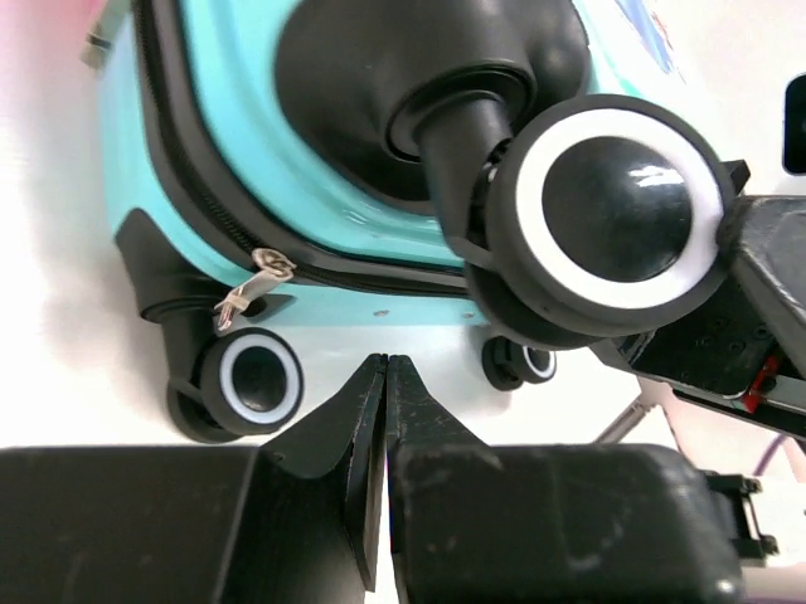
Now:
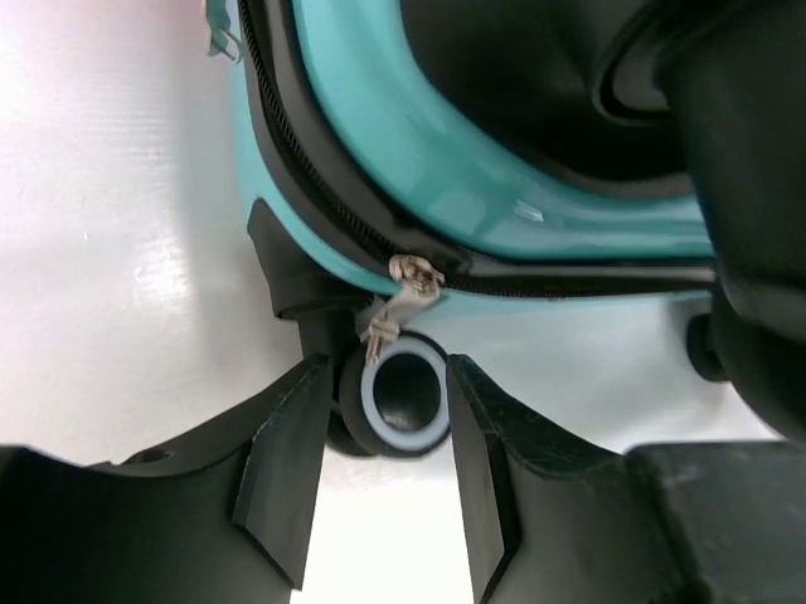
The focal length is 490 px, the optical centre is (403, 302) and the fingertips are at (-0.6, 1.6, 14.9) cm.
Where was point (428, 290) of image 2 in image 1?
[283, 272]
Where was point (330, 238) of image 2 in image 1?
[208, 235]
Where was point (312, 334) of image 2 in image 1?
[174, 328]
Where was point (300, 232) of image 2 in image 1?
[179, 233]
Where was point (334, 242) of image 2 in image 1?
[210, 238]
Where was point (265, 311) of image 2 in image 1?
[125, 312]
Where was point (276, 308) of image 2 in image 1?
[141, 307]
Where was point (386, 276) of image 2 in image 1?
[248, 268]
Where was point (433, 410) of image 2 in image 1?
[281, 396]
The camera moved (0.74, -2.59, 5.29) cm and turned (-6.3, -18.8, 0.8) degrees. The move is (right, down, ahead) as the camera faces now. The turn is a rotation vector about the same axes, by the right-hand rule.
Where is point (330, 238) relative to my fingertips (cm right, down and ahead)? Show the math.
Match in image 1: (208, 235)
Lens distortion: small
With the camera's turn undone = (208, 235) rotated by (6.3, 18.8, -0.8) degrees = (375, 187)
Parallax in y = 187 − 238 = -51 px
Pixels from centre = 187 − 302 = -115 px
Depth = (focal length × move down − pixels from centre × move ahead) ÷ parallax = (490 × (-2.59) − (-115) × 5.29) ÷ (-51) = (-1269.1 − (-608.35)) ÷ (-51) = -660.75 ÷ (-51) = 13.0 cm
Right of the camera = (x − centre x) × depth ÷ focal length = (330 − 403) × 13.0 ÷ 490 = -1.9 cm
Down from the camera = (y − centre y) × depth ÷ focal length = (238 − 302) × 13.0 ÷ 490 = -1.7 cm
From the fingertips = (right, down, depth) − fingertips = (-1.9, -1.7, 13.0) − (-0.6, 1.6, 14.9) = (-1.3, -3.3, -1.9) cm
Between the fingers? no
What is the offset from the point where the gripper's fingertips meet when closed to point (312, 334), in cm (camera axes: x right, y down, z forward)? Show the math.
Match in image 1: (174, 328)
Lens distortion: small
With the camera's turn undone = (174, 328) rotated by (6.3, 18.8, -0.8) degrees = (349, 276)
Parallax in y = 276 − 334 = -58 px
Pixels from centre = 276 − 302 = -26 px
Depth = (focal length × move down − pixels from centre × move ahead) ÷ parallax = (490 × (-2.59) − (-26) × 5.29) ÷ (-58) = (-1269.1 − (-137.54)) ÷ (-58) = -1131.56 ÷ (-58) = 19.5 cm
Right of the camera = (x − centre x) × depth ÷ focal length = (312 − 403) × 19.5 ÷ 490 = -3.6 cm
Down from the camera = (y − centre y) × depth ÷ focal length = (334 − 302) × 19.5 ÷ 490 = 1.3 cm
From the fingertips = (right, down, depth) − fingertips = (-3.6, 1.3, 19.5) − (-0.6, 1.6, 14.9) = (-3.0, -0.3, 4.6) cm
Between the fingers? no
